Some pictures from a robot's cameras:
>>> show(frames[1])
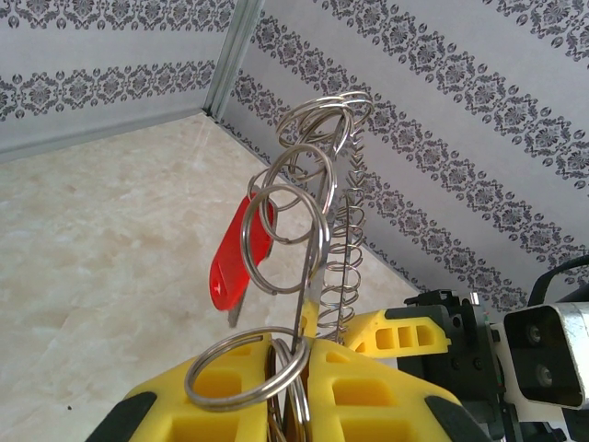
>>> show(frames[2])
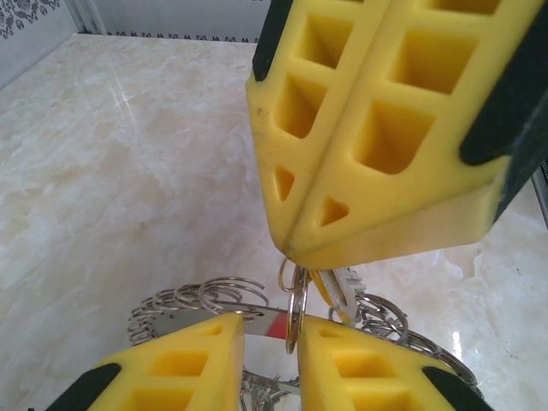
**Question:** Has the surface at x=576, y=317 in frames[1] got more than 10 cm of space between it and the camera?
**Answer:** yes

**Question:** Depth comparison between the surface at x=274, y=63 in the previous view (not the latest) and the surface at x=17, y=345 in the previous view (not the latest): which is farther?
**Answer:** The surface at x=274, y=63 in the previous view (not the latest) is farther.

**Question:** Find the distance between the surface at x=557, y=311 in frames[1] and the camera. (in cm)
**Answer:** I'd say 15.6 cm.

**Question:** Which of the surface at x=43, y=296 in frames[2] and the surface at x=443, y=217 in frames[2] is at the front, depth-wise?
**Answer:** The surface at x=443, y=217 in frames[2] is nearer.

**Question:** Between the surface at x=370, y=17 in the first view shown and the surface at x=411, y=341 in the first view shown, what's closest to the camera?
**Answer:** The surface at x=411, y=341 in the first view shown is nearer the lens.

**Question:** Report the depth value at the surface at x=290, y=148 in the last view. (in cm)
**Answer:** 6.5 cm, roughly.

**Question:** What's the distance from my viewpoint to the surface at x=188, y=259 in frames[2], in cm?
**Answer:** 29.4 cm.

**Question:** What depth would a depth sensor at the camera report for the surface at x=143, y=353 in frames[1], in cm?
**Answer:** Approximately 42.0 cm.

